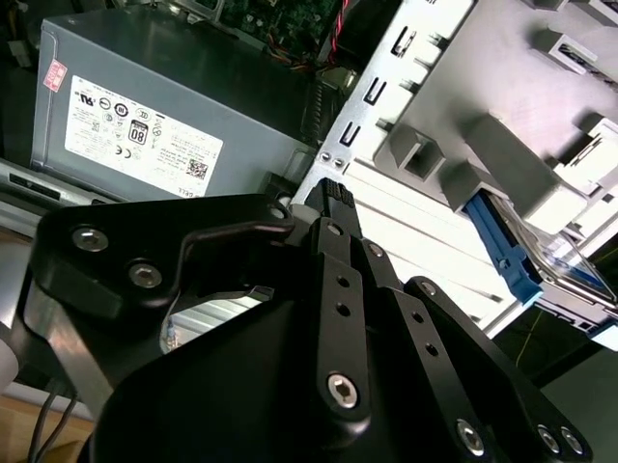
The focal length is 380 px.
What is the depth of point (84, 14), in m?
0.20
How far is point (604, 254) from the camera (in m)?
1.38
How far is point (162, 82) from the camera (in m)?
0.18
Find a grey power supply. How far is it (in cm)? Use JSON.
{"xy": [159, 108], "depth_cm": 19.0}
